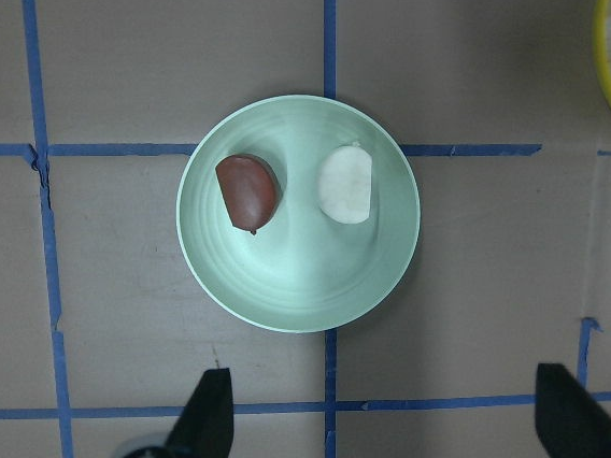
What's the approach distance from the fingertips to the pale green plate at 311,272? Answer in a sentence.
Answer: The remaining forward travel before the fingers are even with the pale green plate at 311,272 is 27.9 cm.
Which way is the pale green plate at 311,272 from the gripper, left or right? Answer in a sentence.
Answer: The lateral correction needed for the pale green plate at 311,272 is to the left.
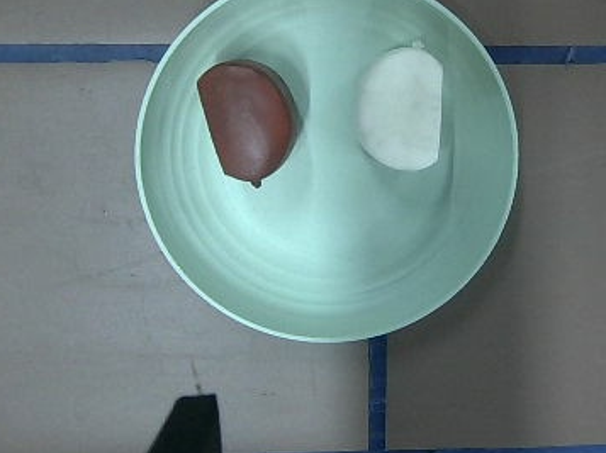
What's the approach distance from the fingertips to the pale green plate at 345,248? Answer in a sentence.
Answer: The remaining forward travel before the fingers are even with the pale green plate at 345,248 is 28.1 cm.
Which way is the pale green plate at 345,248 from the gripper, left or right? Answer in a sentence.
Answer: The lateral correction needed for the pale green plate at 345,248 is to the left.
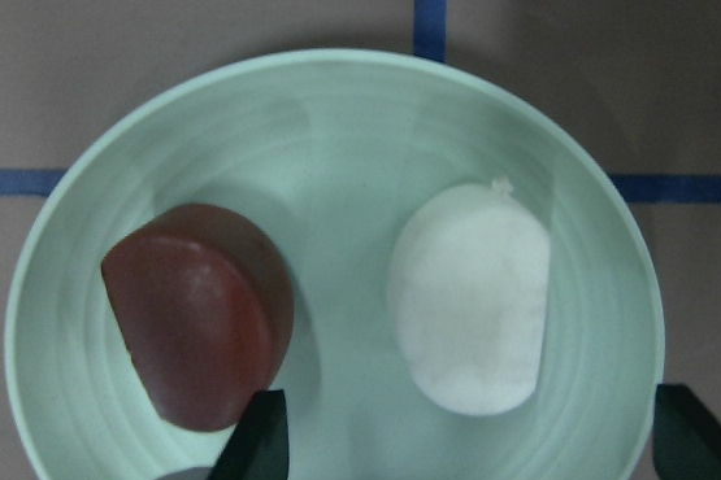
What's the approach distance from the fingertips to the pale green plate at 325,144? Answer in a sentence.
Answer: The remaining forward travel before the fingers are even with the pale green plate at 325,144 is 3.3 cm.
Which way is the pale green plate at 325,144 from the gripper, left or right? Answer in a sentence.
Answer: The lateral correction needed for the pale green plate at 325,144 is to the left.
